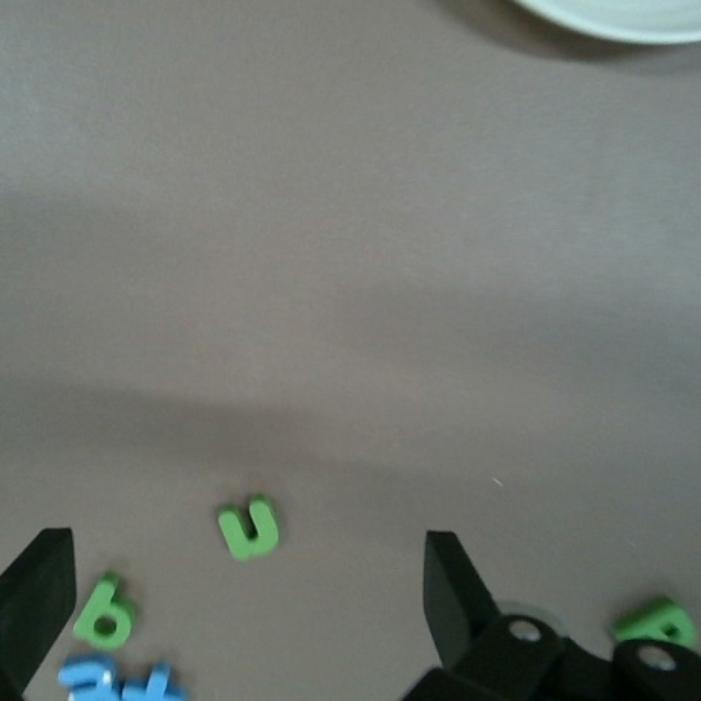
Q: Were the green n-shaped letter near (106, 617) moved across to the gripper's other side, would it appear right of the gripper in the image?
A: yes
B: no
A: A: yes
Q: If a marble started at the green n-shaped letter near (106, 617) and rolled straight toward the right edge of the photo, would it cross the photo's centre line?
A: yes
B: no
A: A: yes
